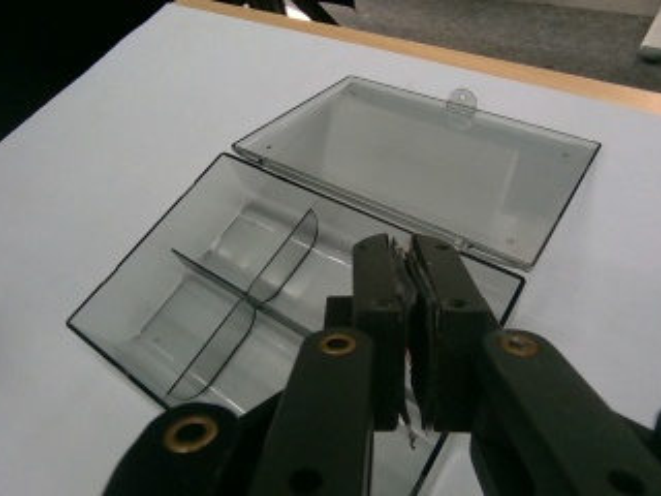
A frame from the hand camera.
Give a pixel on the tray, and its distance along the optical axis in centimeters. Answer: (267, 300), 25.0 cm
